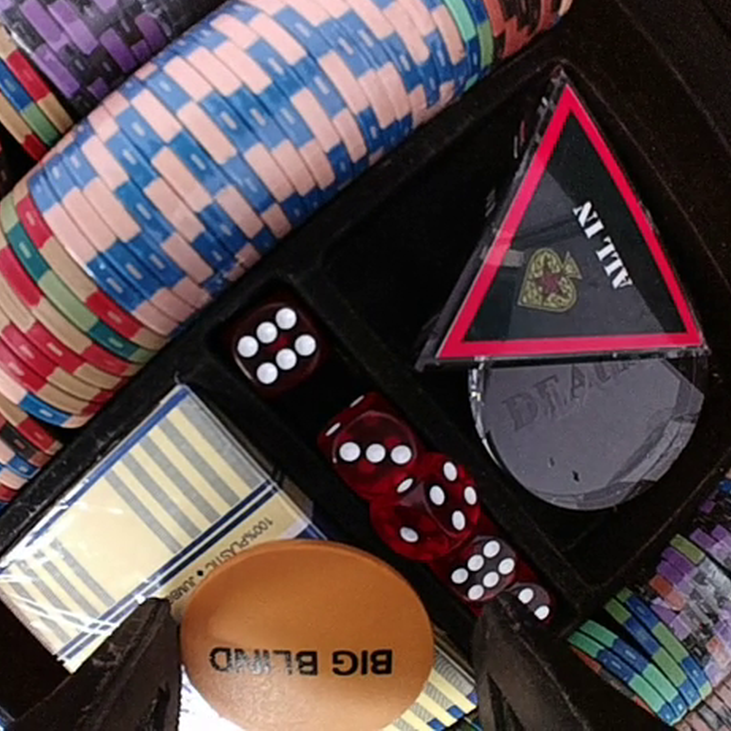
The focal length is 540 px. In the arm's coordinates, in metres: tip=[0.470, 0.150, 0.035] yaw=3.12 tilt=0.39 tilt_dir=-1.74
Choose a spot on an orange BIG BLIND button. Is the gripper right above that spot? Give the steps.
Orange BIG BLIND button: at (302, 652)
Going straight down, the gripper lands at: (328, 623)
Offset right in the picture ≈ -0.005 m
Offset up in the picture ≈ -0.003 m
Picture right, in the arm's axes = (cos(yaw), sin(yaw)) = (cos(3.12), sin(3.12)) = (-1.000, 0.022)
Picture up, in the arm's axes = (-sin(yaw), cos(yaw)) = (-0.022, -1.000)
Move = offset right × picture right + offset up × picture up = -0.005 × (-1.000, 0.022) + (-0.003) × (-0.022, -1.000) = (0.005, 0.003) m
Goal = tip + move = (0.470, 0.150) + (0.005, 0.003) = (0.475, 0.153) m
Distance to move = √(0.005² + 0.003²) = 0.006 m
Lined up (within 0.02 m)? 0.006 < 0.02, so yes
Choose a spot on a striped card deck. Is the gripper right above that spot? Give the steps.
Striped card deck: at (129, 535)
Going straight down, the gripper lands at: (328, 623)
Offset right in the picture ≈ -0.036 m
Offset up in the picture ≈ 0.018 m
Picture right, in the arm's axes = (cos(yaw), sin(yaw)) = (cos(3.12), sin(3.12)) = (-1.000, 0.022)
Picture up, in the arm's axes = (-sin(yaw), cos(yaw)) = (-0.022, -1.000)
Move = offset right × picture right + offset up × picture up = -0.036 × (-1.000, 0.022) + 0.018 × (-0.022, -1.000) = (0.036, -0.019) m
Goal = tip + move = (0.470, 0.150) + (0.036, -0.019) = (0.506, 0.131) m
Distance to move = √(0.036² + (-0.019)²) = 0.041 m
Lined up (within 0.02 m)? 0.041 ≥ 0.02, so no
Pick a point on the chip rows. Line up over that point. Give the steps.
Chip rows: at (208, 160)
Going straight down, the gripper lands at: (328, 623)
Offset right in the picture ≈ -0.016 m
Offset up in the picture ≈ 0.081 m
Picture right, in the arm's axes = (cos(yaw), sin(yaw)) = (cos(3.12), sin(3.12)) = (-1.000, 0.022)
Picture up, in the arm's axes = (-sin(yaw), cos(yaw)) = (-0.022, -1.000)
Move = offset right × picture right + offset up × picture up = -0.016 × (-1.000, 0.022) + 0.081 × (-0.022, -1.000) = (0.014, -0.081) m
Goal = tip + move = (0.470, 0.150) + (0.014, -0.081) = (0.484, 0.069) m
Distance to move = √(0.014² + (-0.081)²) = 0.082 m
Already lined up (within 0.02 m)? 0.082 ≥ 0.02, so no
